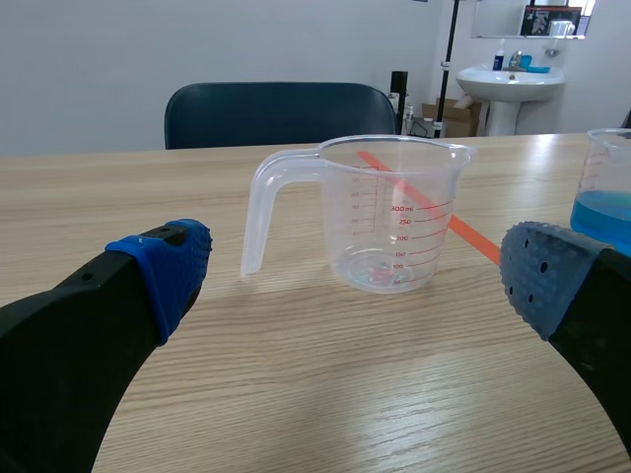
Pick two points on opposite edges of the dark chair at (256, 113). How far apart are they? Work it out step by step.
Actual span ≈ 43.3 cm
Edge pixels: (165, 117), (393, 107)
Apparent span = √((393 − 165)² + (117 − 107)²) = 228 px
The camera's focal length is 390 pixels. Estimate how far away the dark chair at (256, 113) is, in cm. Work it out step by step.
Distance from the camera = focal length × actual span ÷ apparent span = 390 × 43.3 ÷ 228 = 74.1 cm
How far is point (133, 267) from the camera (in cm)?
8.5
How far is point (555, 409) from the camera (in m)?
0.176
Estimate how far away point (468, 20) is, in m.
2.024
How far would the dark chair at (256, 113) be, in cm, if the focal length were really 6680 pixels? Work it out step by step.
Distance from the camera = focal length × actual span ÷ apparent span = 6680 × 43.3 ÷ 228 = 1268.6 cm
